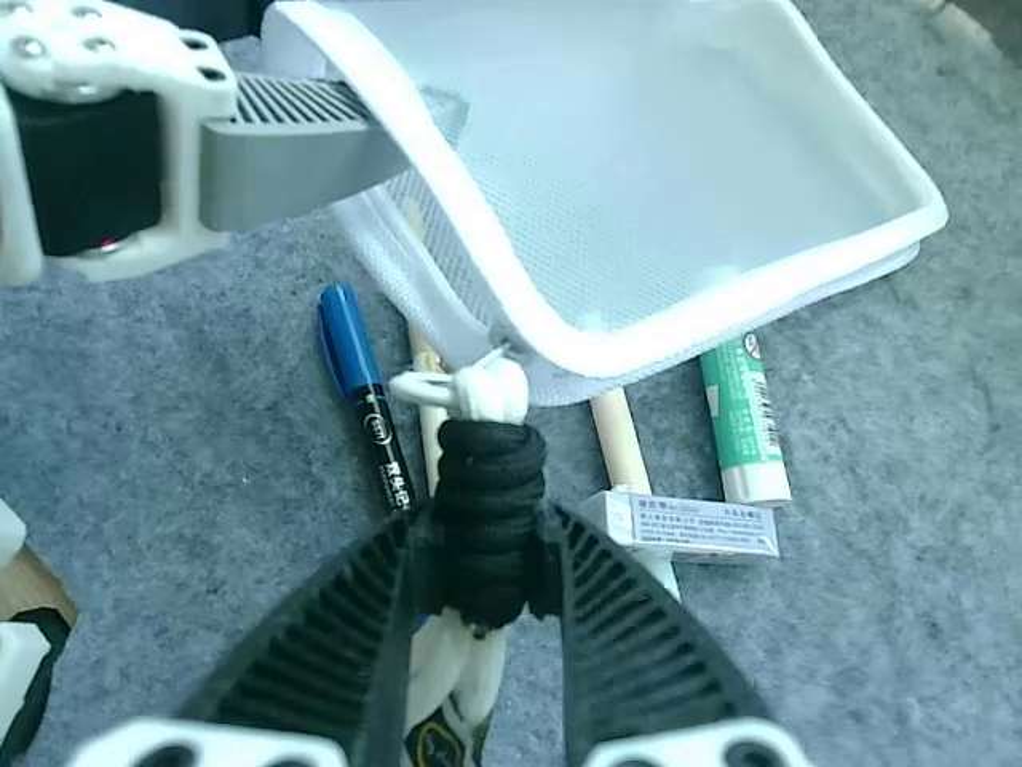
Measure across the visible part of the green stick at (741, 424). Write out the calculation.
True size ≈ 1.9 cm
Edges: (713, 431), (774, 418)
Size in the image = √((774 - 713)² + (431 - 418)²) = 62 px
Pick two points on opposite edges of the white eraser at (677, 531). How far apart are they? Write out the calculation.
True size ≈ 1.7 cm
Edges: (674, 558), (681, 499)
Size in the image = √((681 - 674)² + (558 - 499)²) = 59 px
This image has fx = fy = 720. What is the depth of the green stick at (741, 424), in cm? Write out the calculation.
Distance from the camera = focal length · true size / size in the image = 720 · 1.9 / 62 = 22.1 cm
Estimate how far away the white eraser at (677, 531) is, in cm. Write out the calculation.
Distance from the camera = focal length · true size / size in the image = 720 · 1.7 / 59 = 20.7 cm
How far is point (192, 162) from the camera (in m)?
0.129
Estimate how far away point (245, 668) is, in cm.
8.4
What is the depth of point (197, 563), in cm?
22.2
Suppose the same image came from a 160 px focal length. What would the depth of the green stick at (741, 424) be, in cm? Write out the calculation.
Distance from the camera = focal length · true size / size in the image = 160 · 1.9 / 62 = 4.9 cm
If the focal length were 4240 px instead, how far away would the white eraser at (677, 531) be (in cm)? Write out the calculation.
Distance from the camera = focal length · true size / size in the image = 4240 · 1.7 / 59 = 122.2 cm
